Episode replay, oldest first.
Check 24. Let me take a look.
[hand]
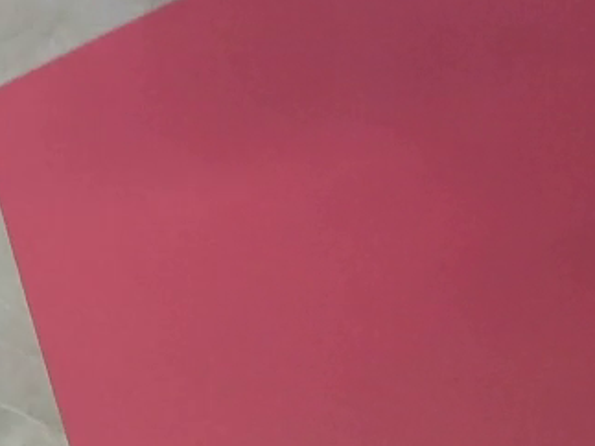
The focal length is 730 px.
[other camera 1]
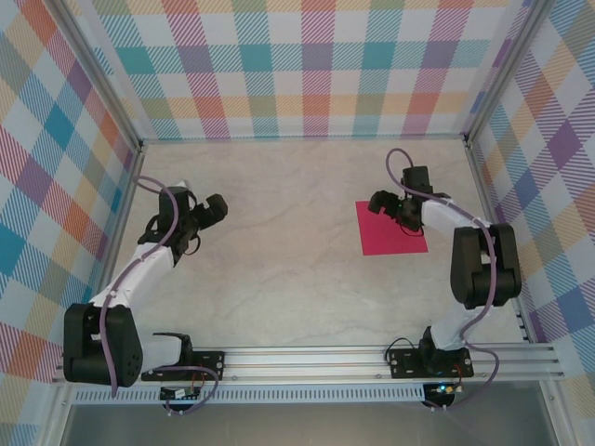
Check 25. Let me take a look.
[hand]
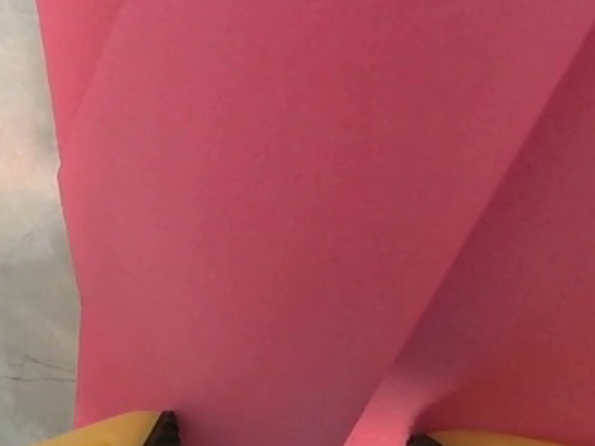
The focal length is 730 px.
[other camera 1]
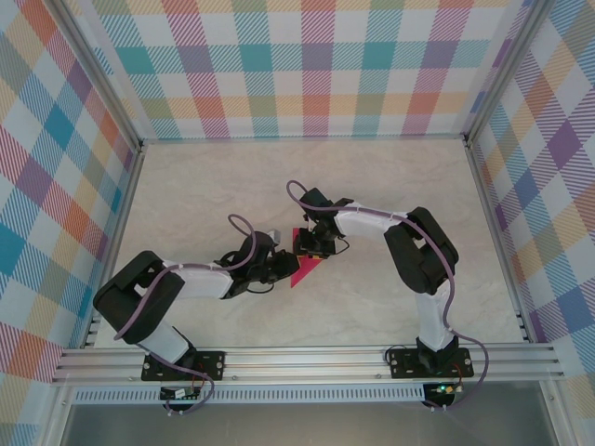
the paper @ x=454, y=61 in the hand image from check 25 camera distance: 66 millimeters
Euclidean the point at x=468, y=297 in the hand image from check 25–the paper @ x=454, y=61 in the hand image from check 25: 25 millimeters
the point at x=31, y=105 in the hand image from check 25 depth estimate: 91 millimeters
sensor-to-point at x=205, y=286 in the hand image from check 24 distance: 151 millimeters
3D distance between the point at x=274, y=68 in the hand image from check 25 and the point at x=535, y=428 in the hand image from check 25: 48 millimeters
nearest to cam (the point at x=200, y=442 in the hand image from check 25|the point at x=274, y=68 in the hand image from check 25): the point at x=274, y=68 in the hand image from check 25
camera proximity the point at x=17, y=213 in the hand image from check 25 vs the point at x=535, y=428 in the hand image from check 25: the point at x=535, y=428 in the hand image from check 25
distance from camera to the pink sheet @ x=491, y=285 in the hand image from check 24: 130 millimeters
